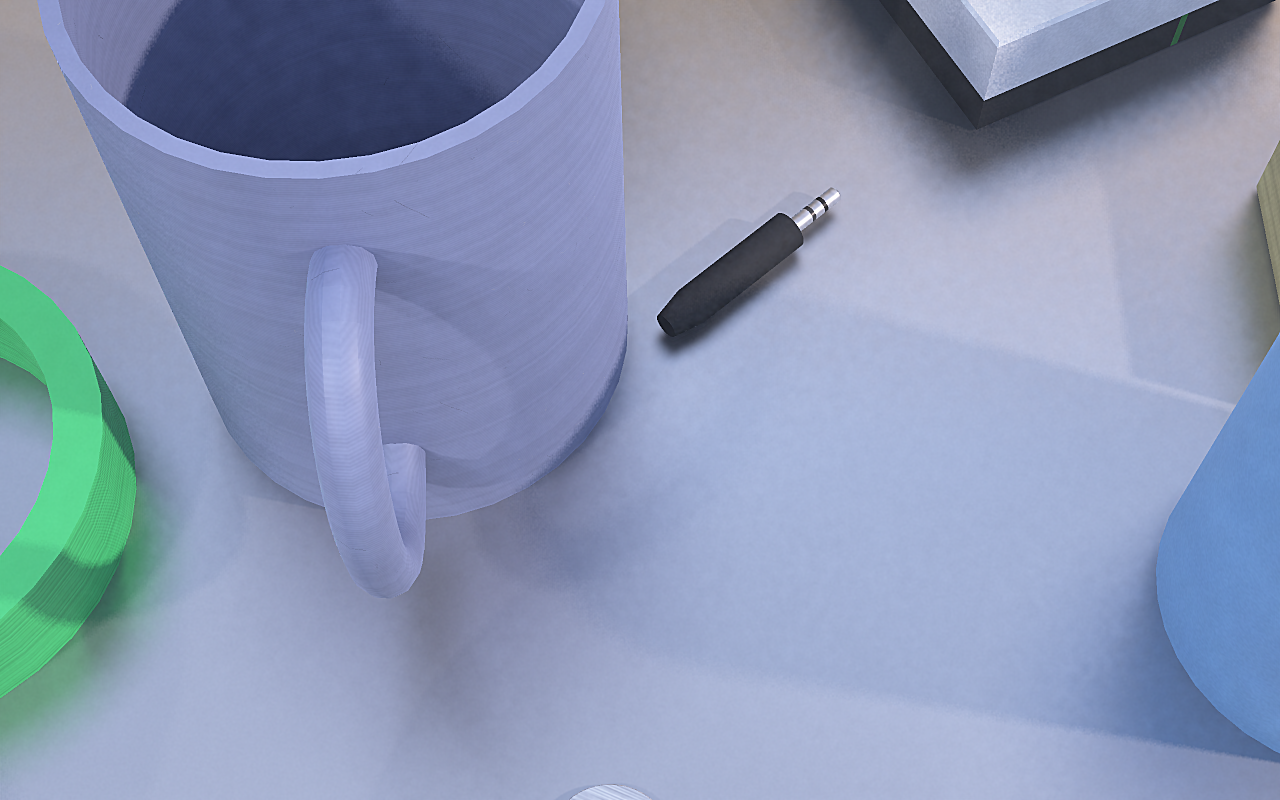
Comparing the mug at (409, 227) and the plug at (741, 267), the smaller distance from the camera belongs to the mug.
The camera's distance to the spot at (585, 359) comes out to 33 cm.
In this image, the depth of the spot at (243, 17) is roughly 32 cm.
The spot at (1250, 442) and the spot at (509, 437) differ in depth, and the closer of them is the spot at (1250, 442).
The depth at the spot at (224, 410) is 33 cm.
